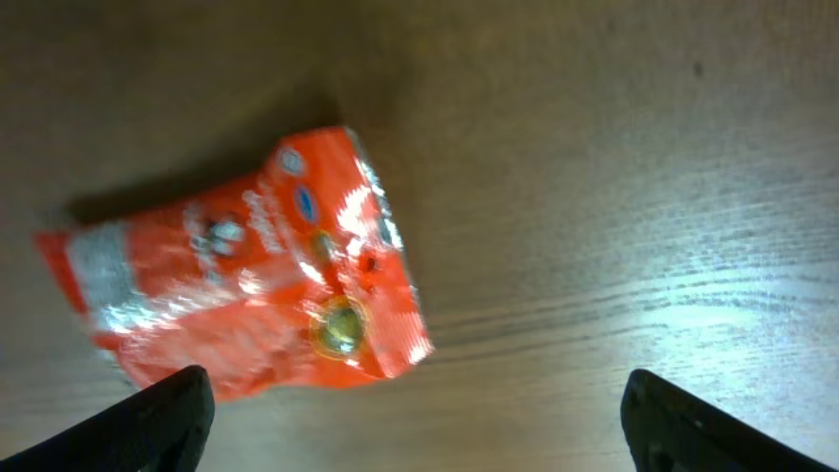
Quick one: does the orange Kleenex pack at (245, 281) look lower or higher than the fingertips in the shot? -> higher
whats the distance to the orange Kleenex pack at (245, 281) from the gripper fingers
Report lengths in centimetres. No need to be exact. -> 10
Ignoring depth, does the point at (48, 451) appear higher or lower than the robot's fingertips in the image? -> lower
